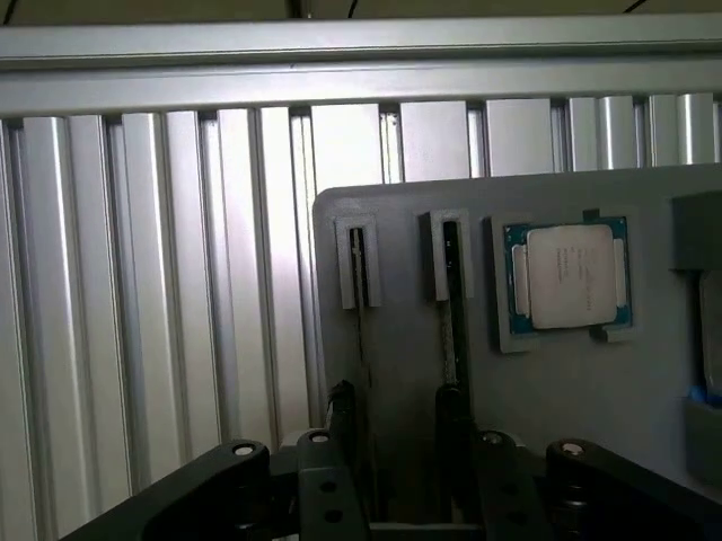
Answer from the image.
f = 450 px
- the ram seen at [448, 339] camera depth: 18.9cm
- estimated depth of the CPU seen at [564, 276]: 18.1cm
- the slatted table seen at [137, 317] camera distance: 19.5cm
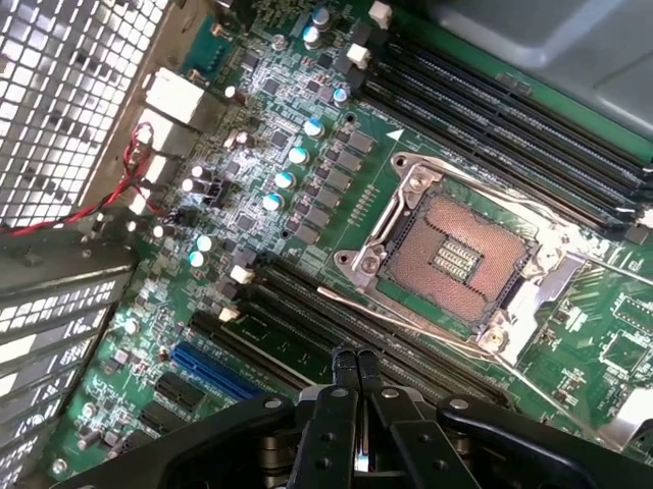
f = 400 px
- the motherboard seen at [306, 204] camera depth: 20.5cm
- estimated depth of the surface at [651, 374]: 18.9cm
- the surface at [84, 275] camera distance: 18.2cm
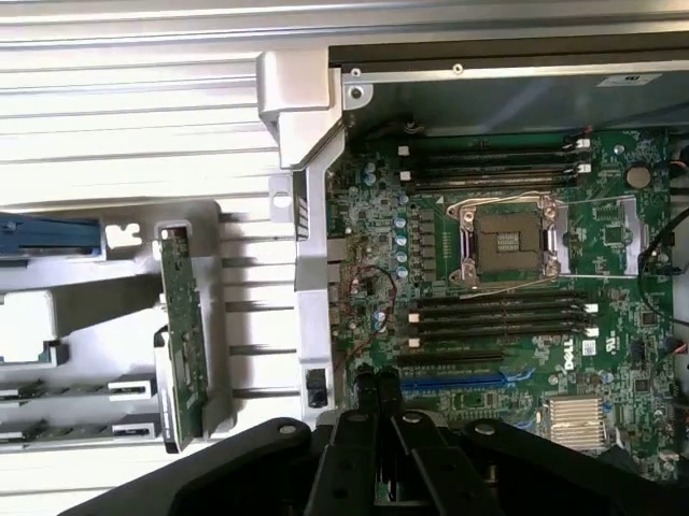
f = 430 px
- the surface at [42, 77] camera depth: 37.6cm
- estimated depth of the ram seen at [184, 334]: 31.6cm
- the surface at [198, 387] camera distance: 34.4cm
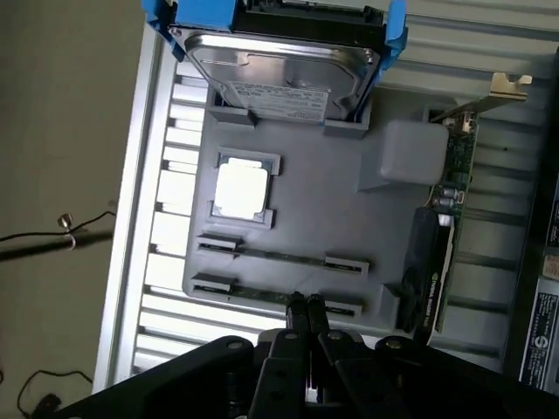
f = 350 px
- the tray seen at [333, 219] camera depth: 29.7cm
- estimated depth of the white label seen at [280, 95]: 22.1cm
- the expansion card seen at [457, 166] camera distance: 22.6cm
